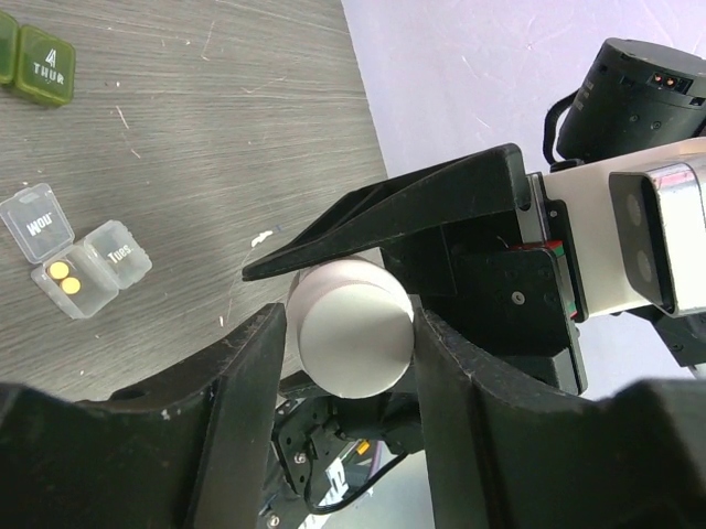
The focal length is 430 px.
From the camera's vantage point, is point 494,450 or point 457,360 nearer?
point 494,450

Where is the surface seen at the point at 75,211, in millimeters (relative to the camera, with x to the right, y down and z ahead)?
(-179, -36, 276)

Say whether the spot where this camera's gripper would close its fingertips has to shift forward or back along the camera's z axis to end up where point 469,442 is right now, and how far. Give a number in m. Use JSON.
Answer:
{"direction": "back", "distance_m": 0.071}

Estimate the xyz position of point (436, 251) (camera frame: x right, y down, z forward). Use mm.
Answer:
(38, -7, 198)

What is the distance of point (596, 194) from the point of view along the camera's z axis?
15.6cm

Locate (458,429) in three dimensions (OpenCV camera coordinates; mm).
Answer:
(21, 33, 86)

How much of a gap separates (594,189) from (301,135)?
37.2cm

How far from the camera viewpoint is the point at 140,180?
31.6 centimetres

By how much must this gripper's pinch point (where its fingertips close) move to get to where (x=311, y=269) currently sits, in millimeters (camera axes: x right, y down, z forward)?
(-14, -16, 21)

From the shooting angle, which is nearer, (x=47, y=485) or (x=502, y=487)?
(x=47, y=485)

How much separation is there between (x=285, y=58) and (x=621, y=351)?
1.884ft

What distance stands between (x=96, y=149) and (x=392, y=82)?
44.5 centimetres

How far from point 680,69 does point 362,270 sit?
0.506 feet

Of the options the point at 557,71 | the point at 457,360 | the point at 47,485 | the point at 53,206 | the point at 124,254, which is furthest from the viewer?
the point at 557,71

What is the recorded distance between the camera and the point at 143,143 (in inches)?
12.65

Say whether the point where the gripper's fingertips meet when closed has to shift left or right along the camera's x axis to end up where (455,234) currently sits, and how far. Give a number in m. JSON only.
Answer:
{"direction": "right", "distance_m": 0.047}

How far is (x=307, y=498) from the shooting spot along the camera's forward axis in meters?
0.392

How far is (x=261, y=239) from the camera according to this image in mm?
407

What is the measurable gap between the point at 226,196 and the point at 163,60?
0.118m

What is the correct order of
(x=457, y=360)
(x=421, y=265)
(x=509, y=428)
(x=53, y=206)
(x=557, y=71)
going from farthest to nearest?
(x=557, y=71) > (x=53, y=206) > (x=421, y=265) > (x=457, y=360) > (x=509, y=428)

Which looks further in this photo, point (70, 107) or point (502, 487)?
point (70, 107)

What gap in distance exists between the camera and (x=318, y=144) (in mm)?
500

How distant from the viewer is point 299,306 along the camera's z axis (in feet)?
0.488

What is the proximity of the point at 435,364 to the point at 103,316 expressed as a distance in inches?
9.98

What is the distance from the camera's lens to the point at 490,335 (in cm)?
19.0

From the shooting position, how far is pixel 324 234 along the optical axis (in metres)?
0.185

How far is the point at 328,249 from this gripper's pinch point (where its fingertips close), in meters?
0.037
